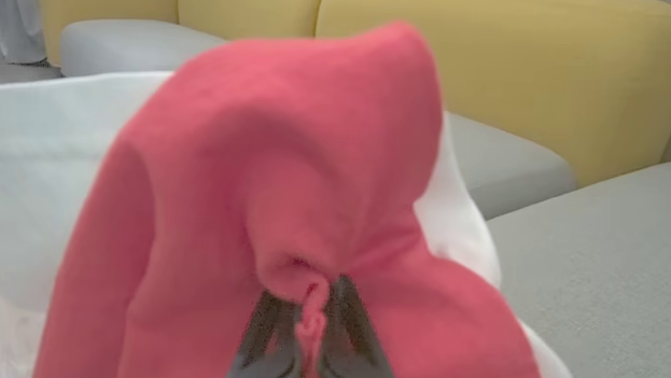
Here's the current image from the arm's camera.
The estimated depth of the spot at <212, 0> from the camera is 8.1 ft.
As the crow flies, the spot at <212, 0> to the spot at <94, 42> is 2.0 ft.
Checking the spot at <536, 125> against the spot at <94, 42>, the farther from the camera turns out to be the spot at <94, 42>.
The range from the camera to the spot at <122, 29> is 7.1 ft.
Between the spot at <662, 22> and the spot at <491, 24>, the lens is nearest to the spot at <662, 22>.
